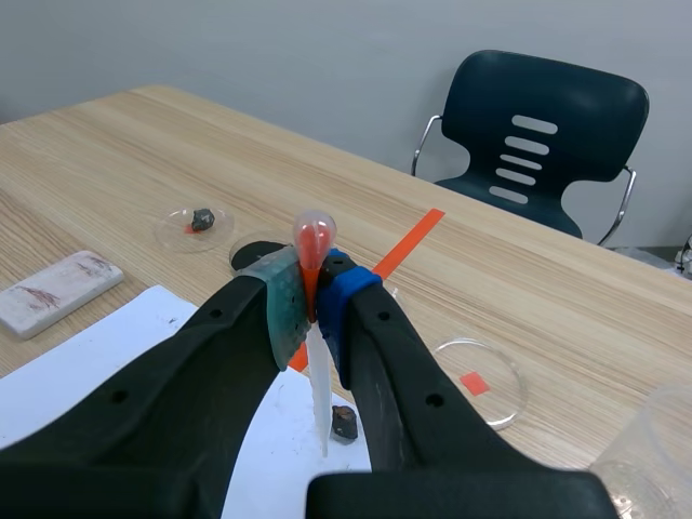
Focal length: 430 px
The distance between the lens and the flat white block at (60,290) is 16.0 inches.
The distance between the lens and the point at (112,322) is 15.6 inches.
The distance between the lens and the point at (241,30) is 42.2 inches.
The distance between the lens and the point at (159,209) is 21.2 inches.
The distance between the lens and the point at (466,466) is 2.1 inches.
The distance between the lens and the point at (67,128) is 26.9 inches.
